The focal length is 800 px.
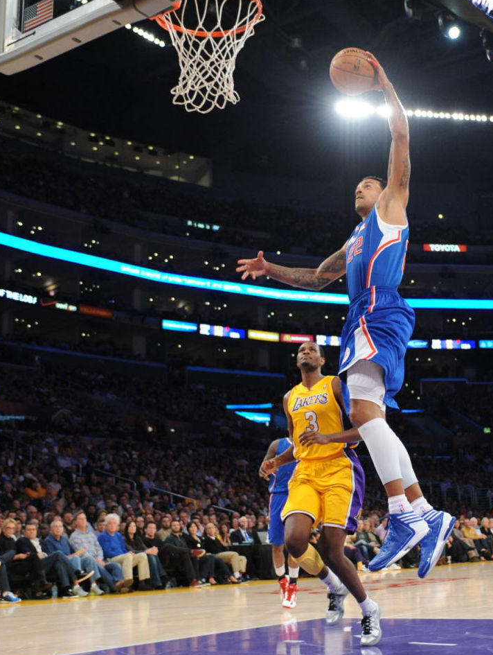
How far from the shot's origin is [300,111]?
38292 millimetres

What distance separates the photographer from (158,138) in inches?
1745

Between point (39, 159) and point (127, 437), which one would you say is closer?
point (127, 437)

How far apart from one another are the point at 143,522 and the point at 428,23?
21.3 m

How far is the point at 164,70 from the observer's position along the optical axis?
1331 inches

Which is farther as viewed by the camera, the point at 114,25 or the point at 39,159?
the point at 39,159

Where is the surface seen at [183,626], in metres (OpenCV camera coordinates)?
(-0.53, 2.52, 6.69)

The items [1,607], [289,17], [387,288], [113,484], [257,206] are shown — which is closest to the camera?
[387,288]

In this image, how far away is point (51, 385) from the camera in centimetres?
3068

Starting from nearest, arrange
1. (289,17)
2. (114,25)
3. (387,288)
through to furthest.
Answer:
(387,288) < (114,25) < (289,17)

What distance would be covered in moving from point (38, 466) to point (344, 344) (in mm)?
16566

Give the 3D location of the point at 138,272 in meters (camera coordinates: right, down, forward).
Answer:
(-5.08, -2.58, 37.60)

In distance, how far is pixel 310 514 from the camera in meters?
5.87

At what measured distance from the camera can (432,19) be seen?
2698 centimetres

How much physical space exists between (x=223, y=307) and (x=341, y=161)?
11.0m

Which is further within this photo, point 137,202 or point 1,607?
point 137,202

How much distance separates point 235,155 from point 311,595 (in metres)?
38.5

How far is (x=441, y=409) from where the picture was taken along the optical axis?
42.1 meters

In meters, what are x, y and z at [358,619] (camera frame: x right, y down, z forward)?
(0.98, 2.57, 7.01)

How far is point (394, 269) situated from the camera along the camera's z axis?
4.86m

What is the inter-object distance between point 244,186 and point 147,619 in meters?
42.4

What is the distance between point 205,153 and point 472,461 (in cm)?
2314

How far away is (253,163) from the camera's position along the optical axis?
156 ft
